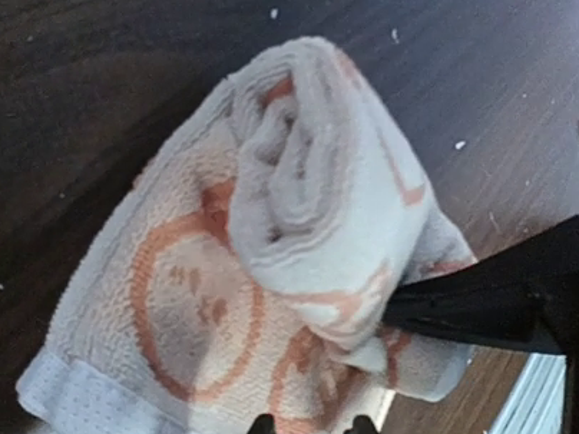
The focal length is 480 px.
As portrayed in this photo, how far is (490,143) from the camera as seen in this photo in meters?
0.254

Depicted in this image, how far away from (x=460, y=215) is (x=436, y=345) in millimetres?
94

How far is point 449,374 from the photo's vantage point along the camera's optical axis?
159 millimetres

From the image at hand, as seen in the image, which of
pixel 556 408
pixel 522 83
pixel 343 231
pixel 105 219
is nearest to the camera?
pixel 343 231

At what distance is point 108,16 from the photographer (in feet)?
0.376

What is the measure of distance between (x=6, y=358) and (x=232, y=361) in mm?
59

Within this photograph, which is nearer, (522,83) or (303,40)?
(303,40)

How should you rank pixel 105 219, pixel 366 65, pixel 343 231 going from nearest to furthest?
pixel 343 231, pixel 105 219, pixel 366 65

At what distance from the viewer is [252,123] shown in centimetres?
11.6

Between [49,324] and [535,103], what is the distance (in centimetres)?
32.1

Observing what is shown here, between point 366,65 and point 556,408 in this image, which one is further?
point 556,408

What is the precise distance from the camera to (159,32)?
0.125 m

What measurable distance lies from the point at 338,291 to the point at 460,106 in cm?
16.3

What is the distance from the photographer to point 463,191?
9.22 inches

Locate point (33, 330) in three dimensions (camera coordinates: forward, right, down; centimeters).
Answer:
(10.7, -6.3, 2.9)

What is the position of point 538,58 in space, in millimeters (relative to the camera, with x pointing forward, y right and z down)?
(310, 184, -116)

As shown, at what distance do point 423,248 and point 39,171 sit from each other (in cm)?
11.7

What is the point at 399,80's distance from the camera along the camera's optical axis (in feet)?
0.643

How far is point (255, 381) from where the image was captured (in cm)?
12.9

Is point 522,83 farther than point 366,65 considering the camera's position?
Yes

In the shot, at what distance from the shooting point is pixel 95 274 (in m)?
0.103

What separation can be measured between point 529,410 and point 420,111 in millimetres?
259

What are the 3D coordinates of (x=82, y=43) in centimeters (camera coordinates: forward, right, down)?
(11.1, -5.4, -4.4)
